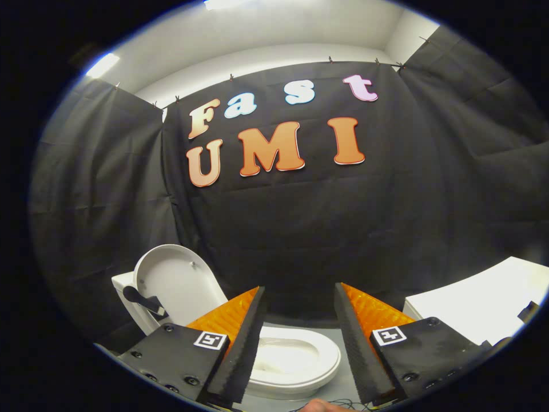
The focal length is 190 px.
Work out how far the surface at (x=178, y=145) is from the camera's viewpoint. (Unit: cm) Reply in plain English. From where the picture was taken, the surface at (x=178, y=145) is about 144.9 cm away.
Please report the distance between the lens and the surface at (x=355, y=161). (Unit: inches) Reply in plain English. The surface at (x=355, y=161) sits 36.8 in from the camera.
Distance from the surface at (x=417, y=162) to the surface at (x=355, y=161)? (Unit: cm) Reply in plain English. Measured in 3D, the distance from the surface at (x=355, y=161) to the surface at (x=417, y=162) is 37.9 cm.
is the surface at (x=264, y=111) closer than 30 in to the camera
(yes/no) no
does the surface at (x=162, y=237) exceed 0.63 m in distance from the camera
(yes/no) yes
